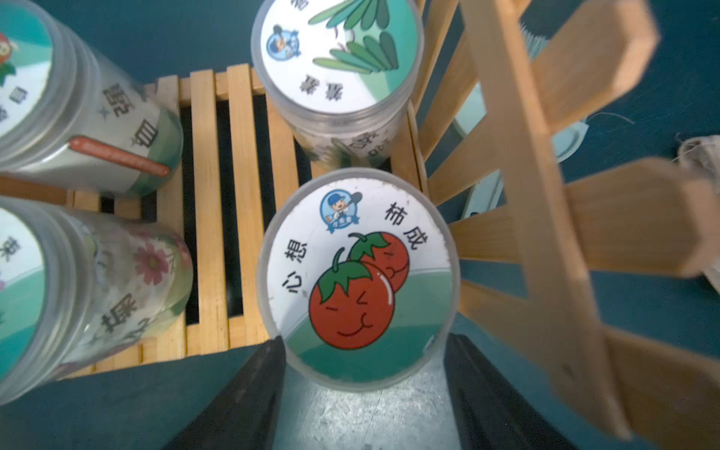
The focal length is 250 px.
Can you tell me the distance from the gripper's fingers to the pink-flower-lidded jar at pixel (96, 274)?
About 12.9 cm straight-line.
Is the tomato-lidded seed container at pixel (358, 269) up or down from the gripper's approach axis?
Shift up.
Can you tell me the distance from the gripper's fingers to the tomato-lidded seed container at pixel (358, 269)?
About 3.0 cm straight-line.
